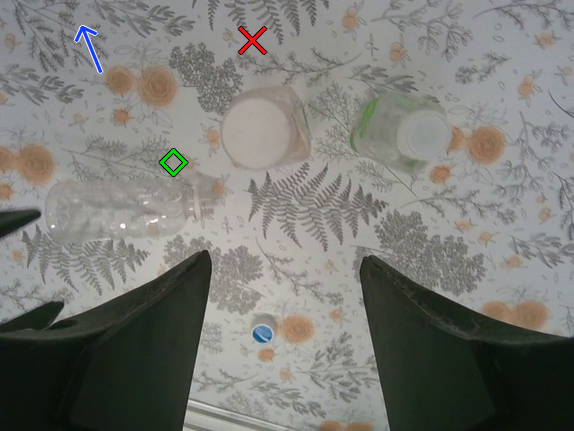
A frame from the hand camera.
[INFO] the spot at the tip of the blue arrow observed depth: 14.4 inches
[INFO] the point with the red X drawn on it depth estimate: 14.2 inches
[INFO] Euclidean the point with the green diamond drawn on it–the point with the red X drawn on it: 6.1 inches
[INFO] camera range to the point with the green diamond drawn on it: 15.6 inches
